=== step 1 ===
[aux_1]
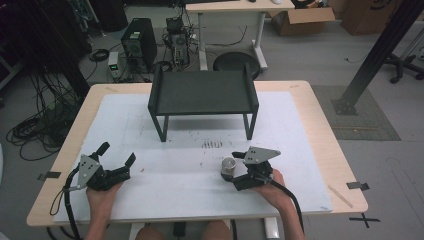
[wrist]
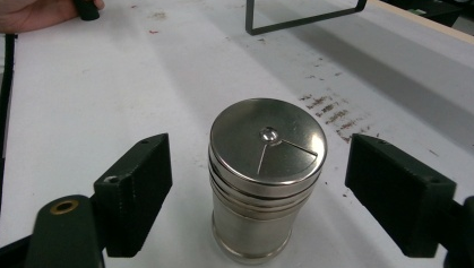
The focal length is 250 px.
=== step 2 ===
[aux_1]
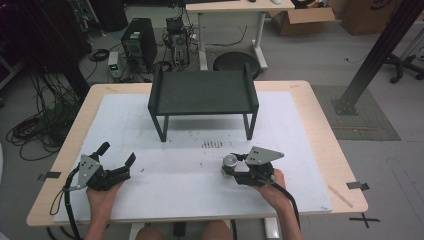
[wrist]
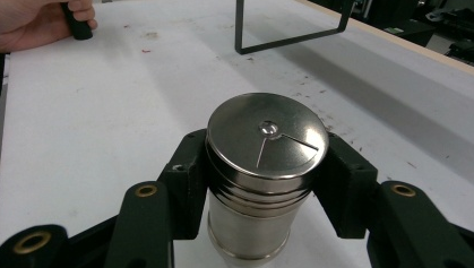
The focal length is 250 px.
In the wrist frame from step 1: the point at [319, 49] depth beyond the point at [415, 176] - 222 mm.
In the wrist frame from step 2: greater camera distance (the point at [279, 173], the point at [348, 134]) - The point at [348, 134].
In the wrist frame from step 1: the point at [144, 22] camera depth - 329 mm.
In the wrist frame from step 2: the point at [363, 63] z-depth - 331 mm.
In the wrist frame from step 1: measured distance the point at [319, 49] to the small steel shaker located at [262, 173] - 259 mm.
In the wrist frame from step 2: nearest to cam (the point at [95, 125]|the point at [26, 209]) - The point at [26, 209].
